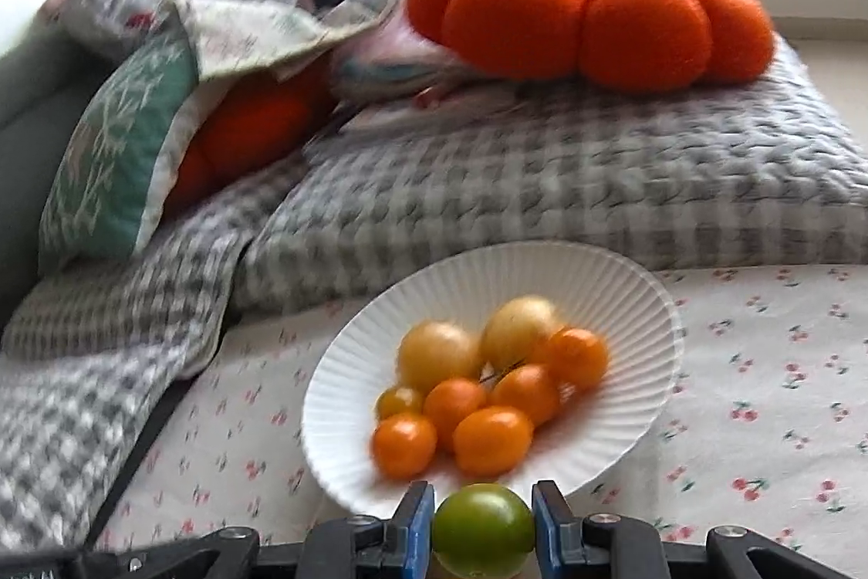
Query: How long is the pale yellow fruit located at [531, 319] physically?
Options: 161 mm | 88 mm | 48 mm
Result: 48 mm
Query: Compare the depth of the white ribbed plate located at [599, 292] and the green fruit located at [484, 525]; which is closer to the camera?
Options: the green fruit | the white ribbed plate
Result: the green fruit
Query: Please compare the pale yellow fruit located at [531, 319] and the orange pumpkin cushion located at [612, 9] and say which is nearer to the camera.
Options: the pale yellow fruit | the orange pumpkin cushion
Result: the pale yellow fruit
